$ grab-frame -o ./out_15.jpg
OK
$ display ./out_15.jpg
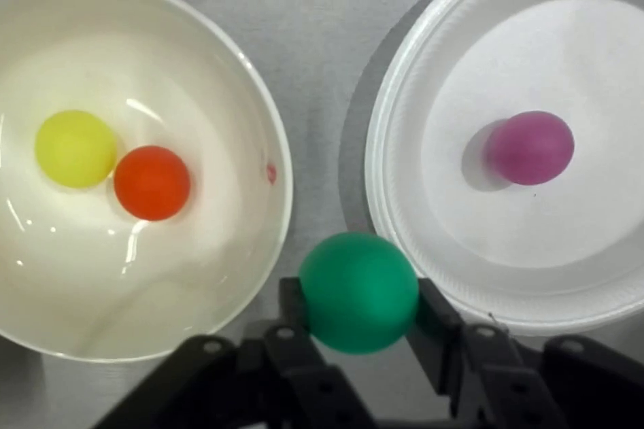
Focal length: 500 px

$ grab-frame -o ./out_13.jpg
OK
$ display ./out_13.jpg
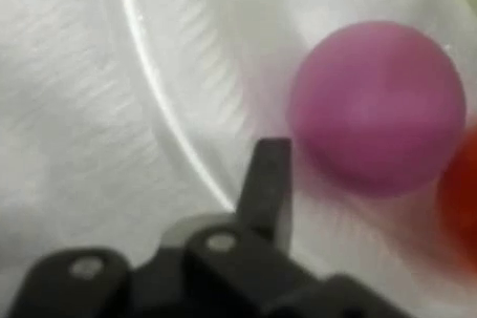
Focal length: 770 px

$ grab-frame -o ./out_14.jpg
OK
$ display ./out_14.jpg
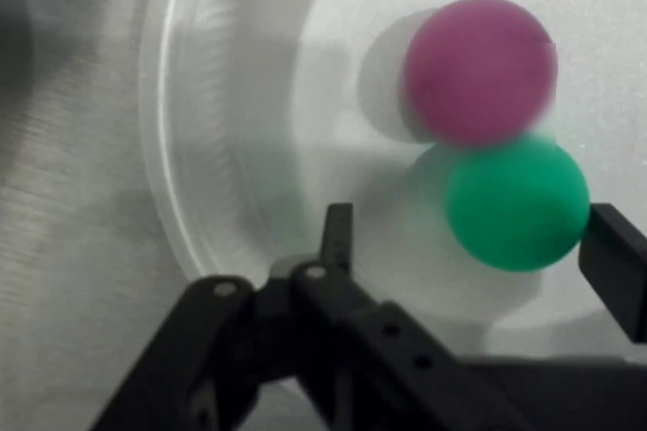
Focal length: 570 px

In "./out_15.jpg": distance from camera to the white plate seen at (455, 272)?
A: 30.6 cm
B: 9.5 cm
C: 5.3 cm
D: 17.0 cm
A
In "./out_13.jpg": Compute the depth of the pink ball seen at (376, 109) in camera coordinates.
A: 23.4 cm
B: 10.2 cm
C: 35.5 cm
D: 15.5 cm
D
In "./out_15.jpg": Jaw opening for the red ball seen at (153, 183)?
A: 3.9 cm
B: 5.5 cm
A
